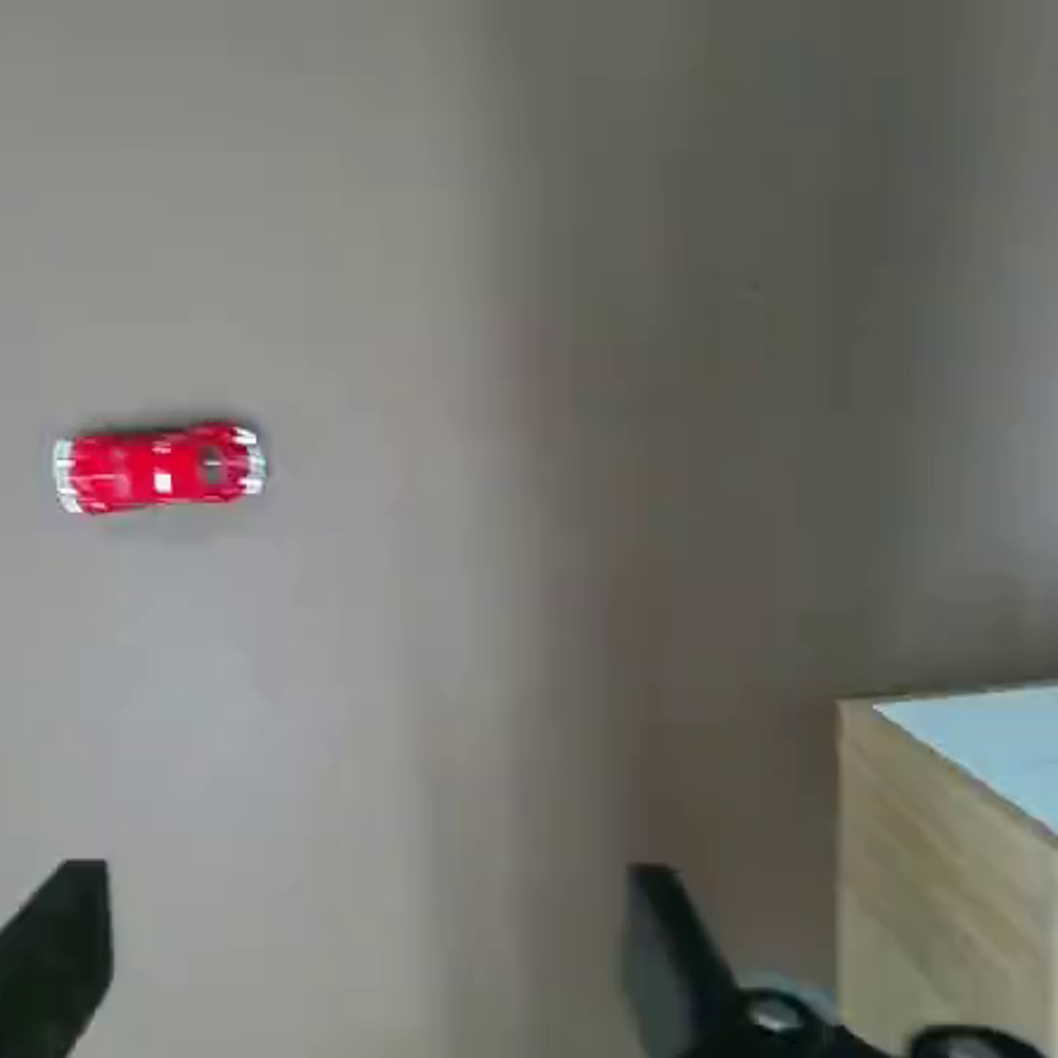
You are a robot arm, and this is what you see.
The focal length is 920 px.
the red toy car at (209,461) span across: 4.1 cm
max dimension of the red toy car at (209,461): 11.9 cm
